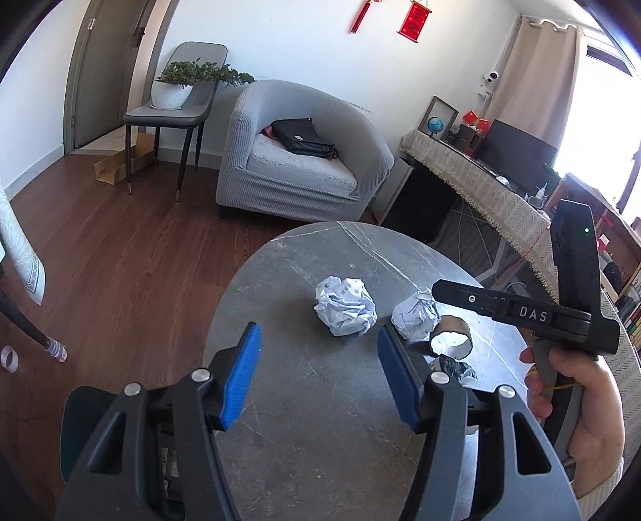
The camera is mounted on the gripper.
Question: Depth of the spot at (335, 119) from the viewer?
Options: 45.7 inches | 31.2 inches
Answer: 45.7 inches

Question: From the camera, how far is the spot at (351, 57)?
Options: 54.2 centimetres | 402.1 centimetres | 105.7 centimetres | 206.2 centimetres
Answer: 105.7 centimetres

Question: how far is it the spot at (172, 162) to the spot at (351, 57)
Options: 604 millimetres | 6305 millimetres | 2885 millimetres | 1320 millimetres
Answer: 1320 millimetres

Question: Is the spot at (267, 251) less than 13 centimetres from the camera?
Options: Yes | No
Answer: No

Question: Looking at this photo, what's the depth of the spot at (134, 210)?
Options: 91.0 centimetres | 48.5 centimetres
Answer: 91.0 centimetres

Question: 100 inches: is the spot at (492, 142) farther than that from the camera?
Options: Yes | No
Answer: No

